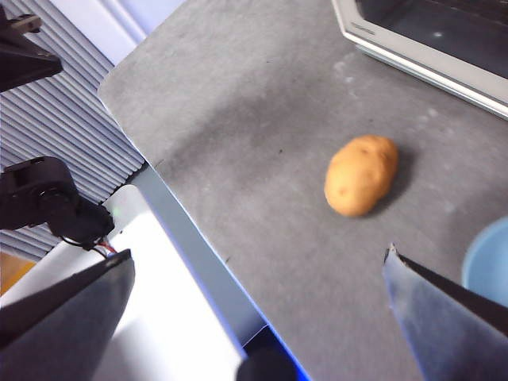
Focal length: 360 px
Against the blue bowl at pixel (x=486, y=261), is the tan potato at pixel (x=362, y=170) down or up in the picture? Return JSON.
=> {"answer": "up"}
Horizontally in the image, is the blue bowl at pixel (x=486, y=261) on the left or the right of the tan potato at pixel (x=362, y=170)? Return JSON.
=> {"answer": "right"}
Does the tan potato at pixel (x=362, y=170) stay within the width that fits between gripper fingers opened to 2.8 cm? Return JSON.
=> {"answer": false}
